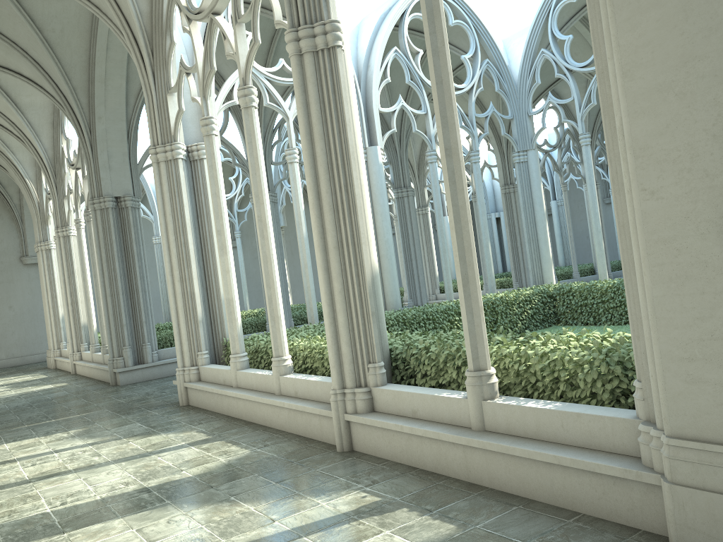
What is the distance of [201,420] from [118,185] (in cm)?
732

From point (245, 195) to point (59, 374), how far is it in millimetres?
13714

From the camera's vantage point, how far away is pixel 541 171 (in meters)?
22.4

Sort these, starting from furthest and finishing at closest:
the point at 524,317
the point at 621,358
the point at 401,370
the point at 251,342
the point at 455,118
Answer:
1. the point at 524,317
2. the point at 251,342
3. the point at 401,370
4. the point at 455,118
5. the point at 621,358

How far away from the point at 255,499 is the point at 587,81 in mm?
20844

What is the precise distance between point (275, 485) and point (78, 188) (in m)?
13.1

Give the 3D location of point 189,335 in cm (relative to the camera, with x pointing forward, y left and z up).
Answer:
(975, 268, -101)

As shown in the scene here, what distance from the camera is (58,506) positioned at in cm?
538

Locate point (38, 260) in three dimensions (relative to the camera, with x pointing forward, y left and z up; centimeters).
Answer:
(2048, 1057, 33)

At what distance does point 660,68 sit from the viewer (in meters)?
3.12

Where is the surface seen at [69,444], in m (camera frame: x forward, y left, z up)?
(7.89, 3.68, -2.19)

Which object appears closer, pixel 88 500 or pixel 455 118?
pixel 455 118

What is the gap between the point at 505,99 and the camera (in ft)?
47.5

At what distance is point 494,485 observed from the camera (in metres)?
4.46

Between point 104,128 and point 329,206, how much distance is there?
9.52 m

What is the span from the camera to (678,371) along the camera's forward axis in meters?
3.20

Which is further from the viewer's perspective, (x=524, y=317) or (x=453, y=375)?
(x=524, y=317)

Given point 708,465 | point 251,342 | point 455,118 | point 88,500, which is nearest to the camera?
point 708,465

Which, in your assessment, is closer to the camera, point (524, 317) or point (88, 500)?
point (88, 500)

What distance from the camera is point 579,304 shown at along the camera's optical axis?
1260 centimetres

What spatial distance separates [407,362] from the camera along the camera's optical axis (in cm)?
625

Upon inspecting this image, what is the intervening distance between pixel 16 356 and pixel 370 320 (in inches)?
873

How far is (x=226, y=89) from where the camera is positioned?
34.5 ft
